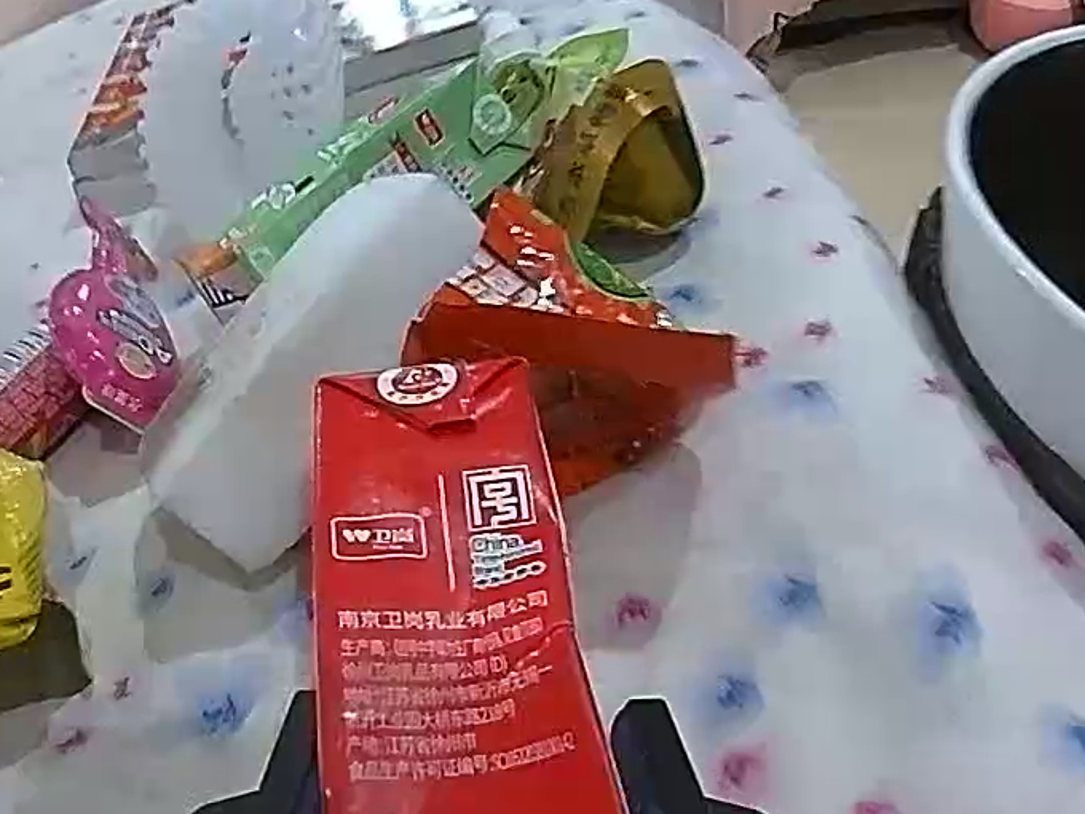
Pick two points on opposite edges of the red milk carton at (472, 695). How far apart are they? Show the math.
Real size: about 2.9 cm
Edges: (318, 708), (587, 687)
Size in the image = sqrt((587 - 318)^2 + (708 - 687)^2) = 270 px
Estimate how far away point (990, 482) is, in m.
0.16
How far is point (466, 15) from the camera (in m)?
0.32
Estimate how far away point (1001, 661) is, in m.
0.14
